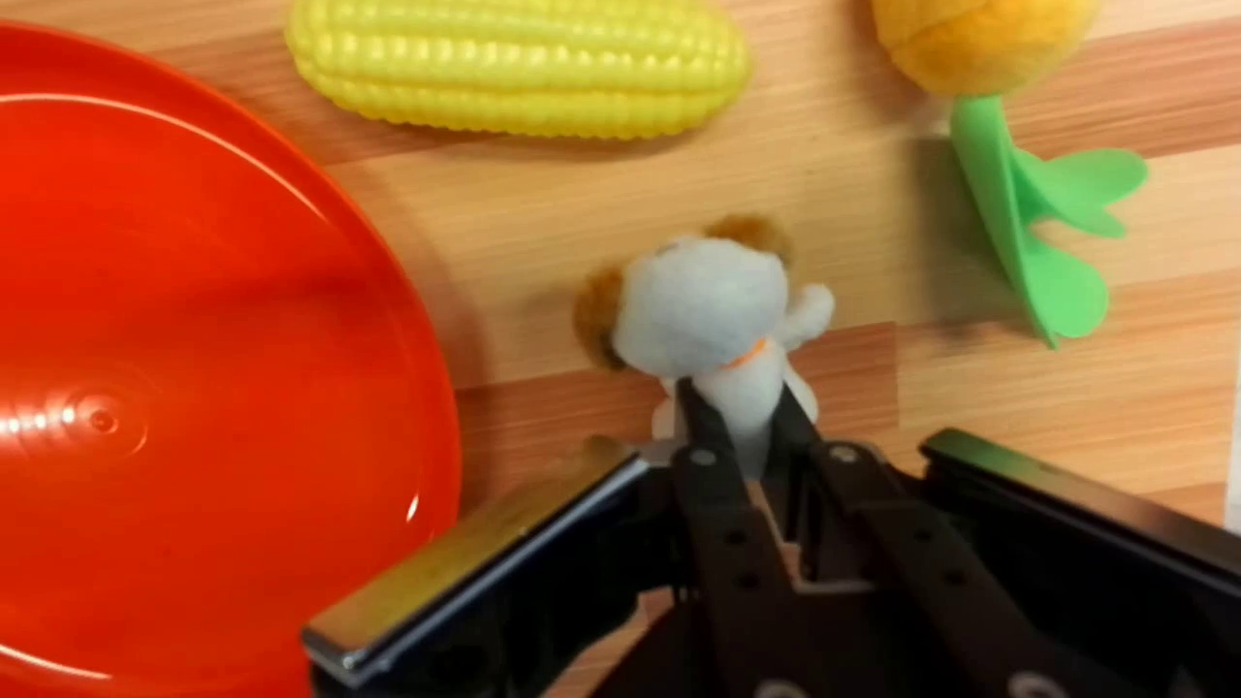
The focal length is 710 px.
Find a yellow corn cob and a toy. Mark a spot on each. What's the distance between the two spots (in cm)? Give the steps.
Yellow corn cob: pixel (596, 69), depth ≈ 14.0 cm
Toy: pixel (683, 313), depth ≈ 14.4 cm
Offset across the image ≈ 5.1 cm
Depth offset = 14.4 - 14.0 = 0.4 cm
Distance = sqrt(offset across the image^2 + depth offset^2) = sqrt(5.1^2 + 0.4^2) = 5.1 cm
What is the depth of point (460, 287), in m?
0.175
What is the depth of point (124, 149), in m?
0.166
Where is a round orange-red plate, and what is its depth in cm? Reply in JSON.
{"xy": [230, 459], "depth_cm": 18.7}
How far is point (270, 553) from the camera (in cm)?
19.5
